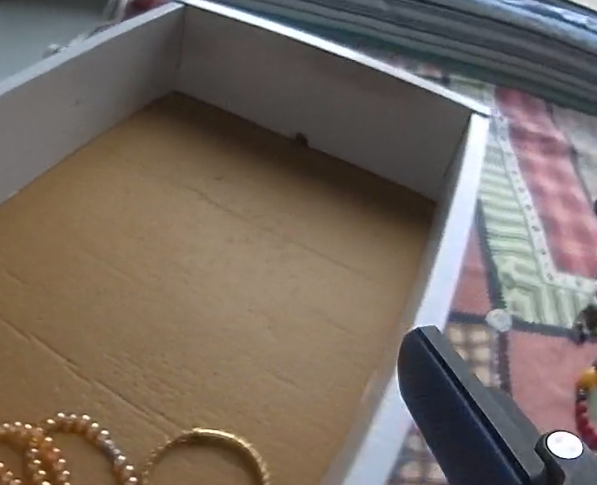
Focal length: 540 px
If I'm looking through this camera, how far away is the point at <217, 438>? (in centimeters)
27.8 centimeters
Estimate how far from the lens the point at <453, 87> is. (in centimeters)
66.0 centimeters
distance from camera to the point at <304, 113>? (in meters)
0.489 meters
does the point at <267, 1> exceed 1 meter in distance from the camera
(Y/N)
N
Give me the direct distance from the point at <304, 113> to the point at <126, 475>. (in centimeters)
35.2 centimeters
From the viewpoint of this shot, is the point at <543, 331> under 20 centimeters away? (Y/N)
N
